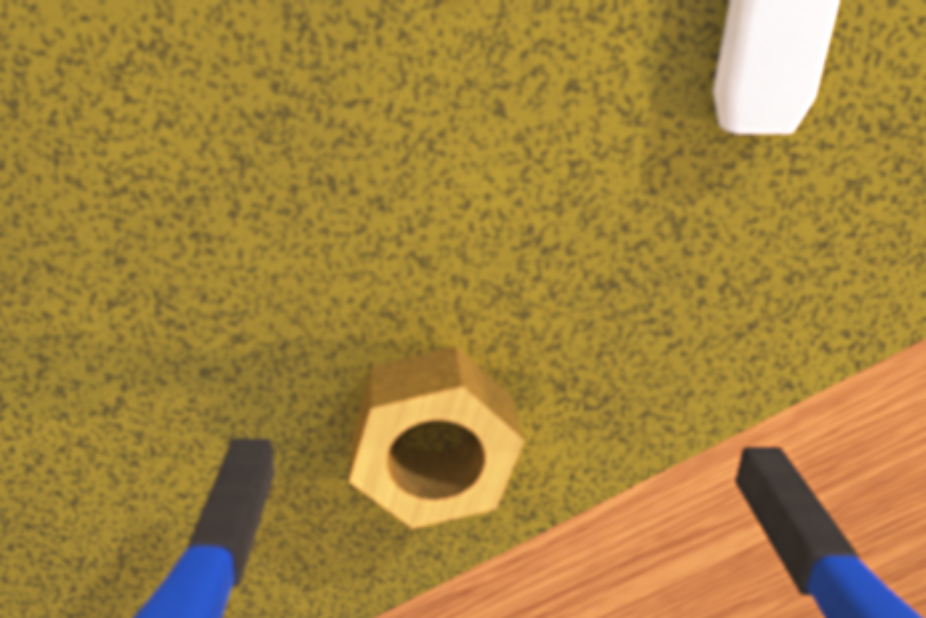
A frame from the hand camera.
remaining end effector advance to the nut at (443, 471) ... 1.4 centimeters
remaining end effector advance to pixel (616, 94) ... 2.0 centimeters
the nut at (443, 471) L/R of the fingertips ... Left
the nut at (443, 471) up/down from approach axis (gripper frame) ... Down by 1.2 centimeters
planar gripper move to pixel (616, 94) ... Right by 1.9 centimeters; up by 6.7 centimeters
